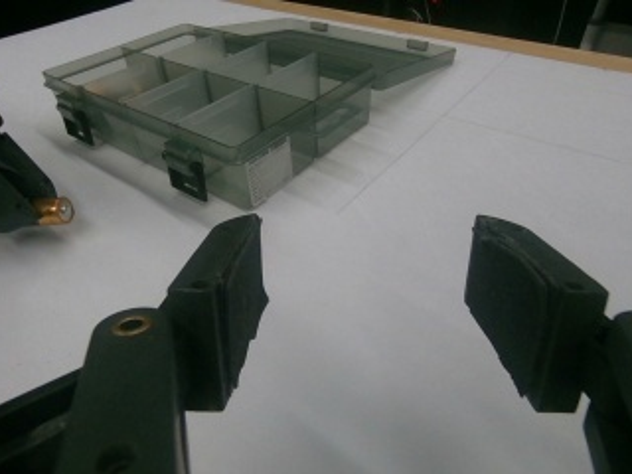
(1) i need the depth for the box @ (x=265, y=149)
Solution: Depth: 22.4 cm.
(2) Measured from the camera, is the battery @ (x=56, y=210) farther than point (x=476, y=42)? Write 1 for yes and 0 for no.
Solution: 0
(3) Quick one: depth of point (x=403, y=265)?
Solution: About 20.4 cm.
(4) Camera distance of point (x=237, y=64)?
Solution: Around 31.1 cm.
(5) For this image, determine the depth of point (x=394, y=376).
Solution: About 16.2 cm.
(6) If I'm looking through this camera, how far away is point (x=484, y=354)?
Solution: The camera is 16.7 cm from point (x=484, y=354).
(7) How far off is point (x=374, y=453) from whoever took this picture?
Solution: About 14.2 cm.
